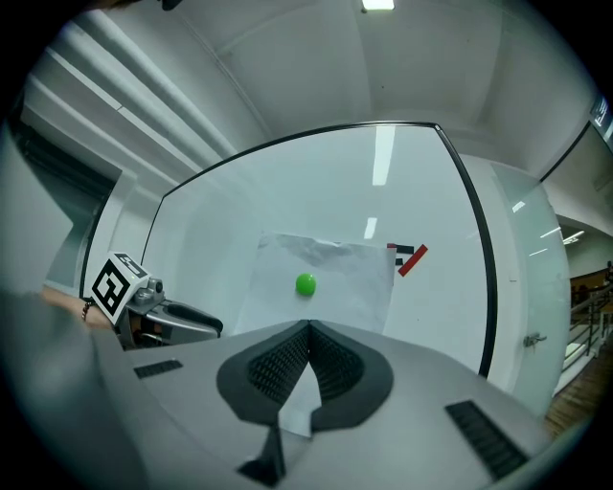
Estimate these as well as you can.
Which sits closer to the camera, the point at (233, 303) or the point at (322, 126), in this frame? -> From the camera's viewpoint, the closer of the point at (233, 303) and the point at (322, 126) is the point at (233, 303).
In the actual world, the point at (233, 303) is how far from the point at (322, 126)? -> The actual distance between the point at (233, 303) and the point at (322, 126) is close to 89.9 inches.
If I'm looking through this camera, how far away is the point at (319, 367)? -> The camera depth at the point at (319, 367) is 3.2 inches.
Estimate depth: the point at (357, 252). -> The point at (357, 252) lies at roughly 7.7 inches from the camera.
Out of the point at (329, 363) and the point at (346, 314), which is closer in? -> Depth-wise, of the point at (329, 363) and the point at (346, 314), the nearer is the point at (329, 363).
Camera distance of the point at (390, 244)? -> The picture puts the point at (390, 244) at a depth of 7.3 inches.
